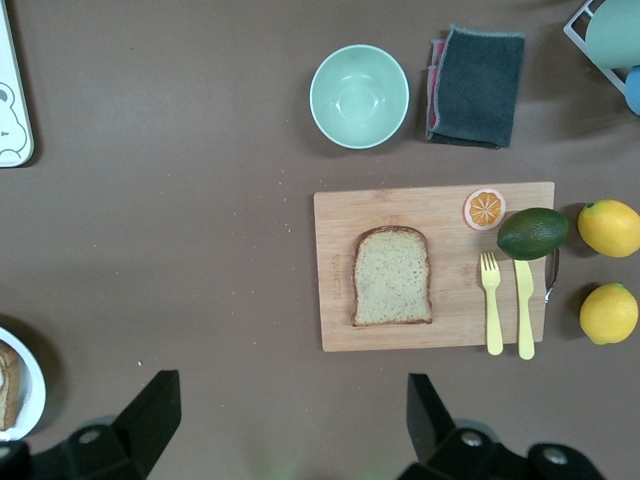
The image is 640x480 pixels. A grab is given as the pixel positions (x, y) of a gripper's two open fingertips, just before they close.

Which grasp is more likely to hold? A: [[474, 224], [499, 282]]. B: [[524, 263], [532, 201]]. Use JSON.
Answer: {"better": "B", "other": "misses"}

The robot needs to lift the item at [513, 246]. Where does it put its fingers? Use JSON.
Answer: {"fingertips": [[511, 264], [543, 201]]}

